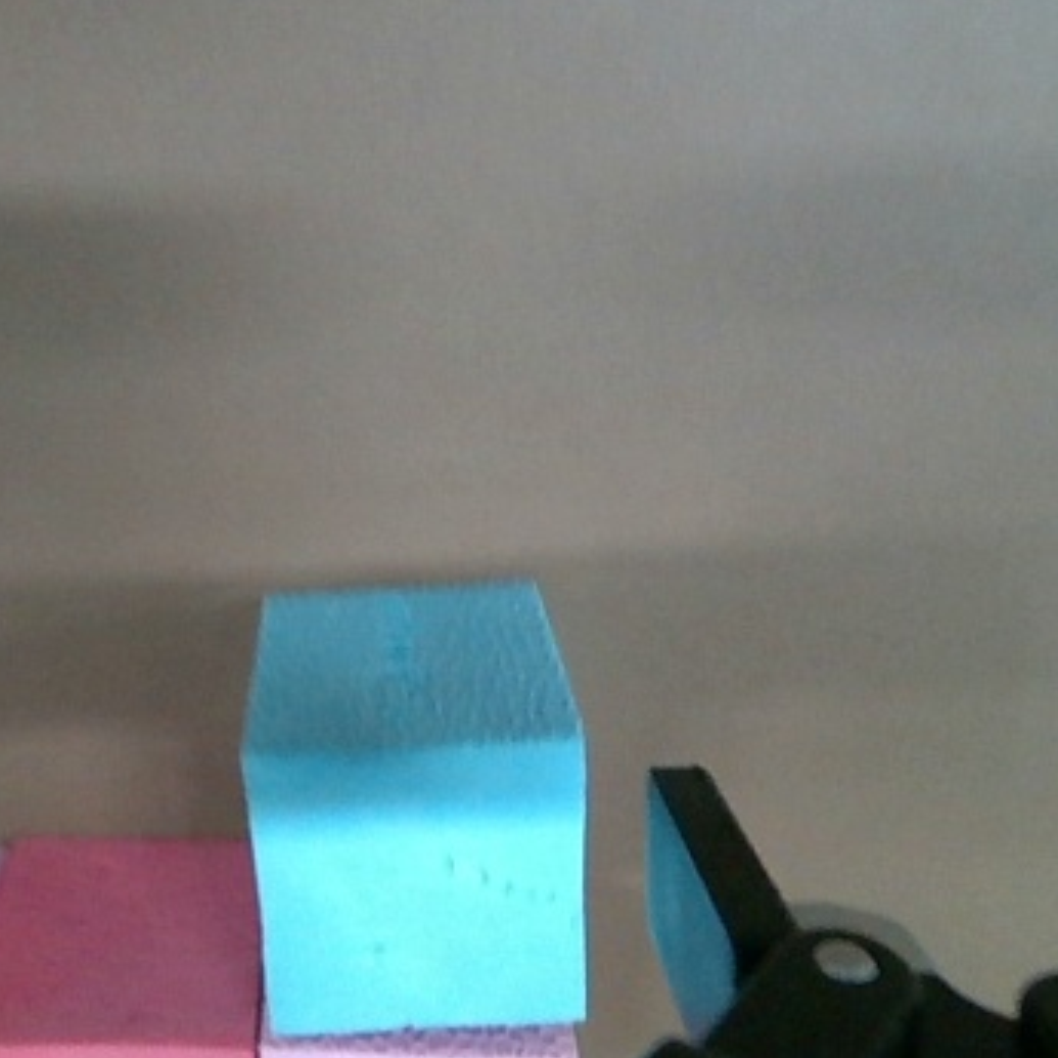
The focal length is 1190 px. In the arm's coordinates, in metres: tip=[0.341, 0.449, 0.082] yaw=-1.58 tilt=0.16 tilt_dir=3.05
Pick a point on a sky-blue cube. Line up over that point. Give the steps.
Sky-blue cube: at (406, 798)
Where the gripper would land: (329, 536)
Offset right in the picture ≈ 0.014 m
Offset up in the picture ≈ -0.018 m
Picture right, in the arm's axes = (cos(yaw), sin(yaw)) = (cos(-1.58), sin(-1.58)) = (-0.009, -1.000)
Picture up, in the arm's axes = (-sin(yaw), cos(yaw)) = (1.000, -0.009)
Move = offset right × picture right + offset up × picture up = 0.014 × (-0.009, -1.000) + (-0.018) × (1.000, -0.009) = (-0.018, -0.014) m
New position = tip + move = (0.341, 0.449) + (-0.018, -0.014) = (0.323, 0.435) m
Distance to move = √((-0.018)² + (-0.014)²) = 0.023 m
Already lined up (within 0.02 m)? 0.023 ≥ 0.02, so no
